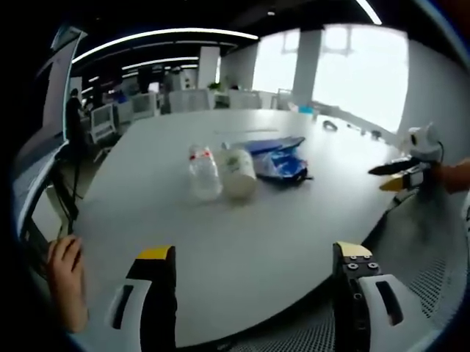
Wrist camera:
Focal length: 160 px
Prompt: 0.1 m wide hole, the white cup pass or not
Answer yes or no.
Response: Yes

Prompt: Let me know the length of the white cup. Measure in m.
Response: ~0.095 m

